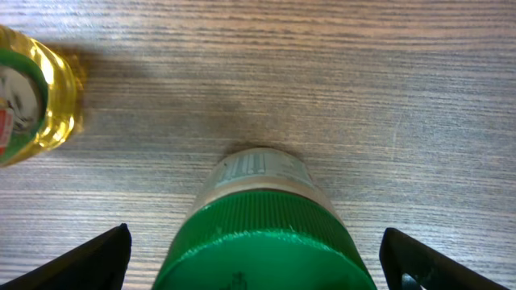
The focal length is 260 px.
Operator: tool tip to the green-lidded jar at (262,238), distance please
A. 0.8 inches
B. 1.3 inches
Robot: B
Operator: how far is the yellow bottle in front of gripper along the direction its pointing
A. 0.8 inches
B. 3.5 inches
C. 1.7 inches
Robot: C
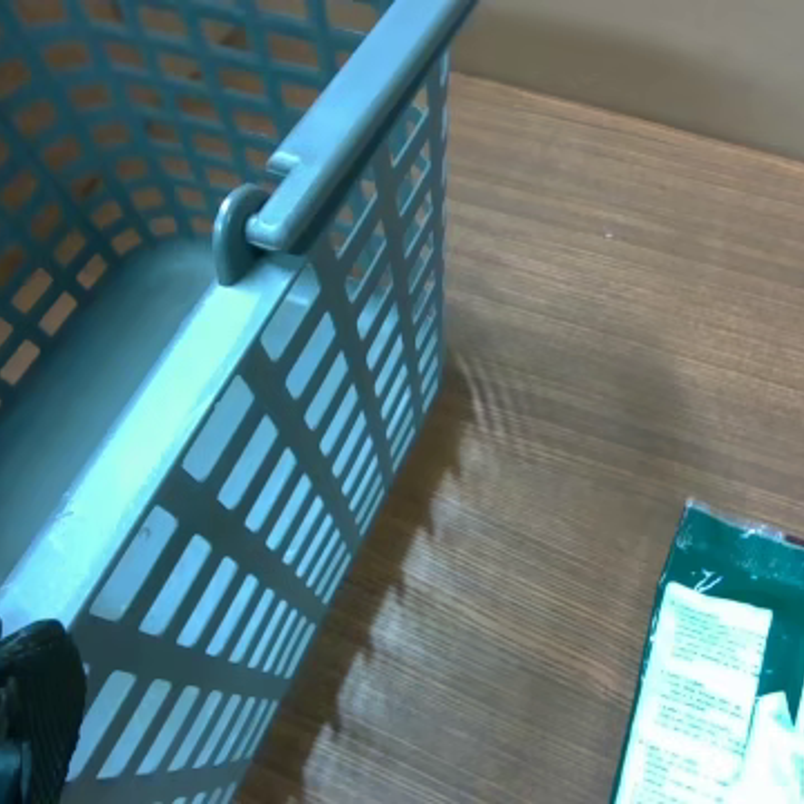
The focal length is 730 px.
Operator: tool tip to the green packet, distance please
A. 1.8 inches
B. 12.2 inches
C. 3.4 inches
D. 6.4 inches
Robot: B
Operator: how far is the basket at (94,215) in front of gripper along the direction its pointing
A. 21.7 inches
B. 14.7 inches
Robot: B
